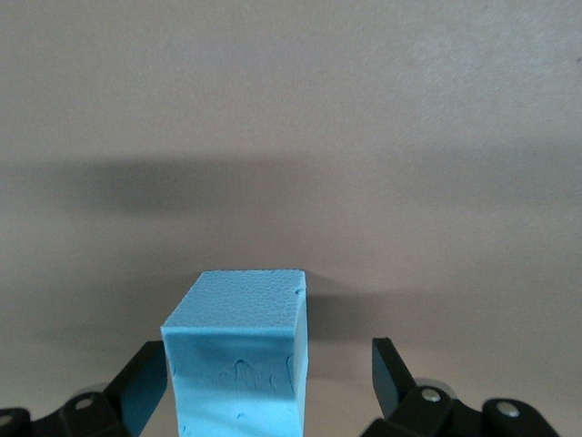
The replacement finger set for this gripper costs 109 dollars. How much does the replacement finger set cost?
109 dollars

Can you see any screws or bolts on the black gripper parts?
Yes, round metallic screw heads are visible on the black parts.

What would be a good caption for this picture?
A light blue block sits between the open black fingers of a gripper against a plain greyish surface.

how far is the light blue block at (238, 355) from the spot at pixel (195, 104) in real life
around 11.9 centimeters

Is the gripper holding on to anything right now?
No, it doesn't seem to be gripping anything, as its fingers are open with a clear gap to the right of the blue block.

